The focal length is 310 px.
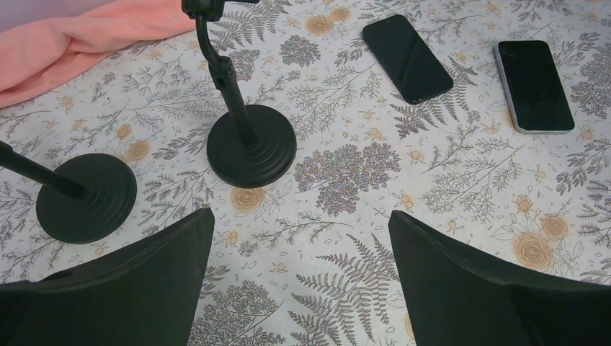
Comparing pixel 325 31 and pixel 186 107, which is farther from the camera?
pixel 325 31

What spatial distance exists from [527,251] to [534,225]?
0.033 m

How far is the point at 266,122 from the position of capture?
0.393 meters

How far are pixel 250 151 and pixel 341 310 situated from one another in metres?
0.205

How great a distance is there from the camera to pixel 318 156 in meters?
0.389

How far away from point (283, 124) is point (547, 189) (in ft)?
1.071

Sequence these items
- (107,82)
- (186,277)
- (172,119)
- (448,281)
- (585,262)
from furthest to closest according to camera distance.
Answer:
(107,82) → (172,119) → (585,262) → (186,277) → (448,281)

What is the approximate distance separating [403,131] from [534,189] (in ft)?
0.548

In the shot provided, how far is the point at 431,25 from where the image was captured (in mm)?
467

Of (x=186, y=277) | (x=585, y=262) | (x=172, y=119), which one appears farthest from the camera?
(x=172, y=119)

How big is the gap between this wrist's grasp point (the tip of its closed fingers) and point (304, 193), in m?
0.222

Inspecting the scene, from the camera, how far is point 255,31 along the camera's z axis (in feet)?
1.551

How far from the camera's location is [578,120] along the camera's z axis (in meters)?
0.397

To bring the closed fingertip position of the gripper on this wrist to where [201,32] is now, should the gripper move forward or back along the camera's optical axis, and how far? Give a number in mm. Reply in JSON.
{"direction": "forward", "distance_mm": 69}

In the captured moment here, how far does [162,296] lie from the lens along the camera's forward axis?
0.314 ft

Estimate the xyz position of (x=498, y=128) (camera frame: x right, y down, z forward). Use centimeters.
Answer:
(24.7, -6.1, 39.6)

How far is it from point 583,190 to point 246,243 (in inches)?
15.69

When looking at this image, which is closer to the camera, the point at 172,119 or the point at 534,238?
the point at 534,238

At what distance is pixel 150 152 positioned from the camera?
39.9cm

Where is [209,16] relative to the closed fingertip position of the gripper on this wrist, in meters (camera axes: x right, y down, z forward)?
(-0.066, -0.130, 0.066)

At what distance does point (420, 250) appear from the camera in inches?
4.31

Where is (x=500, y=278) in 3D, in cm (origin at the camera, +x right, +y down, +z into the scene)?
(4.4, 2.3, 6.9)

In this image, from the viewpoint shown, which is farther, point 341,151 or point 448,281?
point 341,151

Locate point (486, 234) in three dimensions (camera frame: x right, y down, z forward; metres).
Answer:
(0.202, 0.066, 0.346)

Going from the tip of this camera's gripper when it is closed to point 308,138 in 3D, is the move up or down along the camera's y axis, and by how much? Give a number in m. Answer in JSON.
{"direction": "up", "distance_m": 0.067}

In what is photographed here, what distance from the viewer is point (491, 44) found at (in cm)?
44.9

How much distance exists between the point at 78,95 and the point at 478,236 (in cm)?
55.6
